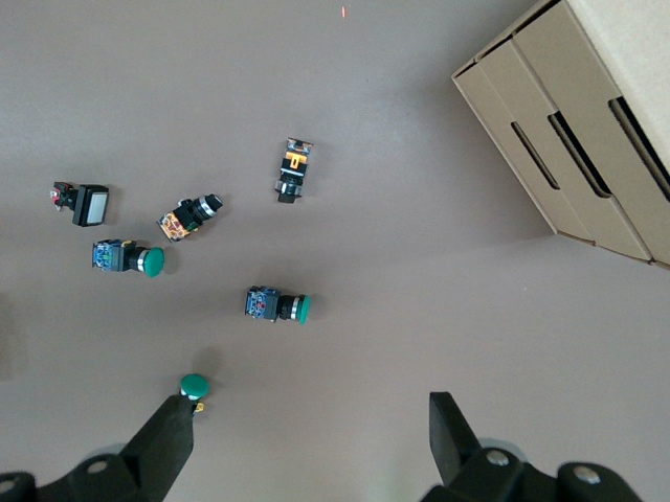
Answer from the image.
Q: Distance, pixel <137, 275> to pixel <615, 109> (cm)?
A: 53.8 cm
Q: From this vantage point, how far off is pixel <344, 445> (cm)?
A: 59.1 cm
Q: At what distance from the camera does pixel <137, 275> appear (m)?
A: 0.534 m
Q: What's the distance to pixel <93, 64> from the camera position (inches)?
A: 18.8 in
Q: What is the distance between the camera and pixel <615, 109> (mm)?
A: 267 mm
